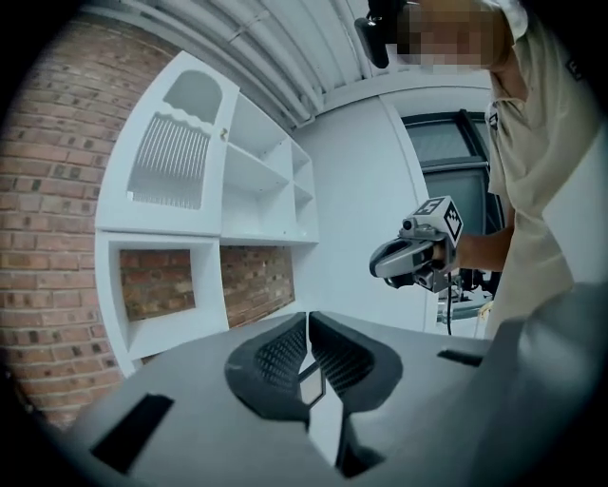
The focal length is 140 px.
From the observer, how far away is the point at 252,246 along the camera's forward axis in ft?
2.851

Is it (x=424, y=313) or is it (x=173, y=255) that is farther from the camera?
(x=424, y=313)

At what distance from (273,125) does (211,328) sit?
3.137ft

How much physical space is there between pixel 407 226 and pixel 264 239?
45.9 cm

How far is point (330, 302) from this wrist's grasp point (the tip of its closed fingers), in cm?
94.0

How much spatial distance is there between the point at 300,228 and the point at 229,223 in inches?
19.51

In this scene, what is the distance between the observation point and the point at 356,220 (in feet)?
3.618

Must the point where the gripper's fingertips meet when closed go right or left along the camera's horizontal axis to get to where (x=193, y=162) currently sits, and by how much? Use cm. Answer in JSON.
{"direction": "left", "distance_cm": 31.1}

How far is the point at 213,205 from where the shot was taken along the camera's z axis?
1.142 ft

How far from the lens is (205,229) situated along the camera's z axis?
1.066 feet

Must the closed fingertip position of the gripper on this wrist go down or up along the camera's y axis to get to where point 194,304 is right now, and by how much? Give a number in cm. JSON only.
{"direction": "down", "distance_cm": 22.6}

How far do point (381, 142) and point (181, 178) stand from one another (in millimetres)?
1457

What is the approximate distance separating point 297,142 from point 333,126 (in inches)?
17.43

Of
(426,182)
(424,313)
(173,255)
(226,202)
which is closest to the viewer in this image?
(173,255)

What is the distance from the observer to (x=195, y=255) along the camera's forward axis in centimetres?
43.5

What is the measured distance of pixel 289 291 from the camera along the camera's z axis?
1.147 metres

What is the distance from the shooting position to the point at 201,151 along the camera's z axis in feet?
1.049

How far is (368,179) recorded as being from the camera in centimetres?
109.9

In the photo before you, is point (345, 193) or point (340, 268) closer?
point (340, 268)

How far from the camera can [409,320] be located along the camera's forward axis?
89.6cm

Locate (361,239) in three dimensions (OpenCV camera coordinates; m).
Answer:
(0.434, -0.023, 1.058)

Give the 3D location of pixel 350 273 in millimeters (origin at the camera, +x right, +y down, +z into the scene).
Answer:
(322, 223, 983)

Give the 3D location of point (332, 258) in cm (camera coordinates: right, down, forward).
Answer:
(18.6, 11.0, 96.8)

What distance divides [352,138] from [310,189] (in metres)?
0.770

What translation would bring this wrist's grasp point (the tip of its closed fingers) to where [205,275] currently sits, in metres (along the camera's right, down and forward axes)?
(-0.317, 0.050, 0.281)

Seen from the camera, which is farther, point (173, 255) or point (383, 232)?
point (383, 232)

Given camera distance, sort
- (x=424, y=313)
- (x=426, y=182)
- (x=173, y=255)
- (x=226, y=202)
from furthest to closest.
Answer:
1. (x=426, y=182)
2. (x=424, y=313)
3. (x=226, y=202)
4. (x=173, y=255)
